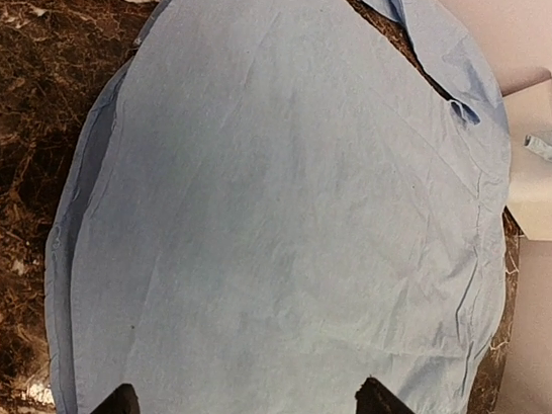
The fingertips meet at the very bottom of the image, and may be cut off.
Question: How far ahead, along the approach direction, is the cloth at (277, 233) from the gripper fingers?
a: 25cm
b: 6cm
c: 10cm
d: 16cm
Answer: d

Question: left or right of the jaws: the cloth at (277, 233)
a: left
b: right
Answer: b

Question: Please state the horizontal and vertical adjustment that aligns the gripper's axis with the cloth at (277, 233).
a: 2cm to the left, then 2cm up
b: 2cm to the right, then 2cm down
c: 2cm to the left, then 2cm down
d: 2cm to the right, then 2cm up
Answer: b

